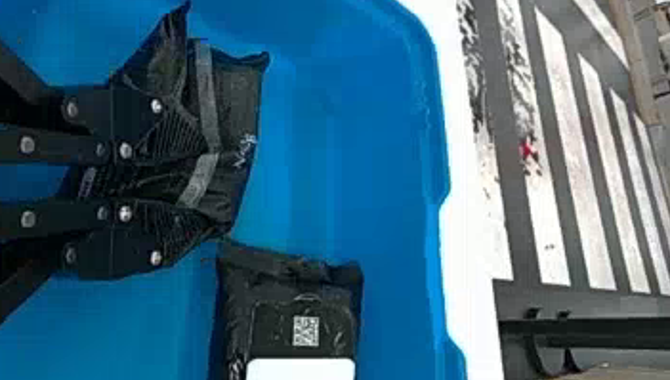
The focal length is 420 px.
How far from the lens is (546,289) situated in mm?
2091

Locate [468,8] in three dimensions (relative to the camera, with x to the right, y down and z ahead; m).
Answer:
(0.729, -0.992, 2.227)

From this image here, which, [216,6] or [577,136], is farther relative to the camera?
[577,136]

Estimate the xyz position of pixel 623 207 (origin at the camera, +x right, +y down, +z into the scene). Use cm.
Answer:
(223.1, 13.3, 318.3)

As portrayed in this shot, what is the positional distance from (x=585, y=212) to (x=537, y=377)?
126.0cm

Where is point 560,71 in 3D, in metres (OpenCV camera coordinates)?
(1.640, -0.864, 2.977)

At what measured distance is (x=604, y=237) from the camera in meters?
2.752

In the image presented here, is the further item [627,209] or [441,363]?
[627,209]

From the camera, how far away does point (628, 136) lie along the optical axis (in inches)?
149.38

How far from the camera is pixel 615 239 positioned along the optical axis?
2.882 meters

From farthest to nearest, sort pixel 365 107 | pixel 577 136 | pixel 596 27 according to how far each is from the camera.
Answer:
pixel 596 27
pixel 577 136
pixel 365 107

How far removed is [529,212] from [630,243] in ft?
5.086

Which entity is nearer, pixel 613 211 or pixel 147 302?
pixel 147 302

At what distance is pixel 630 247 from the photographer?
10.046 feet

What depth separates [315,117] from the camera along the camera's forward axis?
0.885 feet

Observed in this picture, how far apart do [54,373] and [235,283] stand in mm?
74

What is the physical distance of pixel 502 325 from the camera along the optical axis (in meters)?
1.503

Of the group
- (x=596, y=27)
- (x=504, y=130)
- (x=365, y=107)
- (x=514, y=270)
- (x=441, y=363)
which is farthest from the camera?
(x=596, y=27)

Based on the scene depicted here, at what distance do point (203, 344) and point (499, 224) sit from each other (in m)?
1.918

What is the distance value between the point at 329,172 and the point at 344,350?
107mm

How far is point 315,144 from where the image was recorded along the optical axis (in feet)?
0.865

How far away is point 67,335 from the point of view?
6.19 inches

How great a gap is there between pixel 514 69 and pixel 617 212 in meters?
1.498
